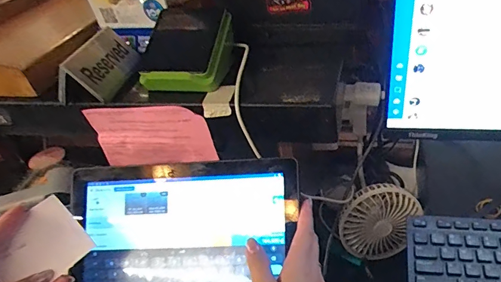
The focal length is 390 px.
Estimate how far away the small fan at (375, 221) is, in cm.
57.9
